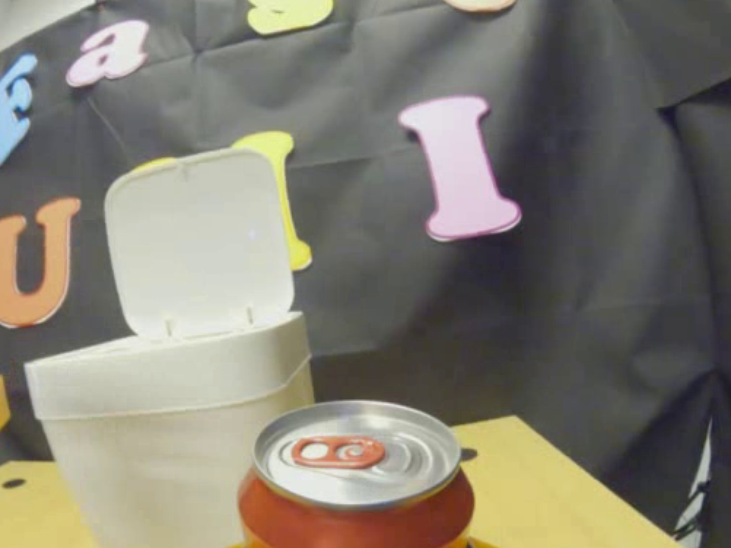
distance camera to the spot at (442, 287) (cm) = 79.0
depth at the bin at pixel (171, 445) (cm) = 26.5
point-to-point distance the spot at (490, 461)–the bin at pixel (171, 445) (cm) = 50.7
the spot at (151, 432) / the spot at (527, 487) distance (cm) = 47.4
